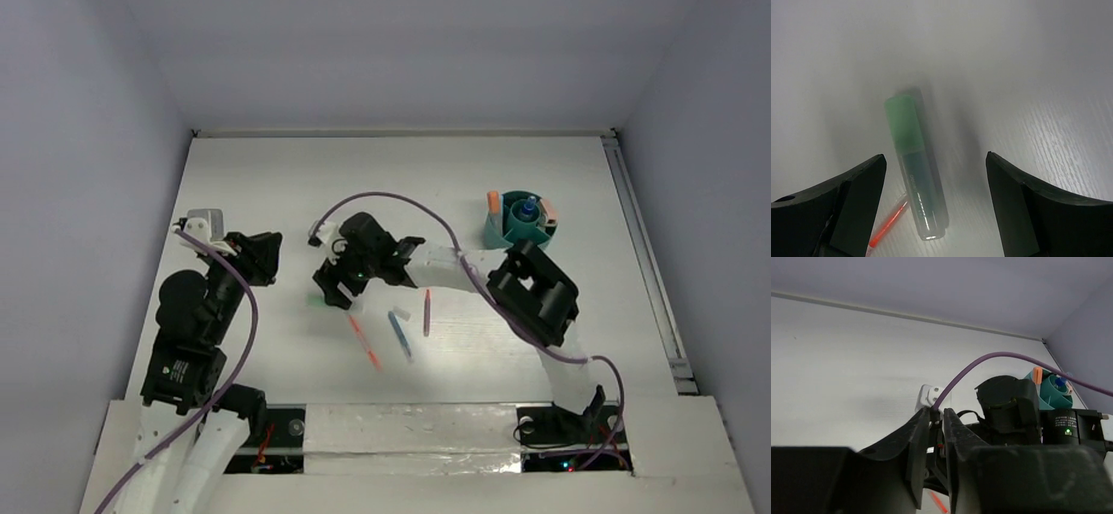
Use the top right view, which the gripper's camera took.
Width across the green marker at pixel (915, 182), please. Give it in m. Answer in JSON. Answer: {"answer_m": 0.022}
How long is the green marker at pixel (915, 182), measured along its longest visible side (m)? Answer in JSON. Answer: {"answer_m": 0.119}
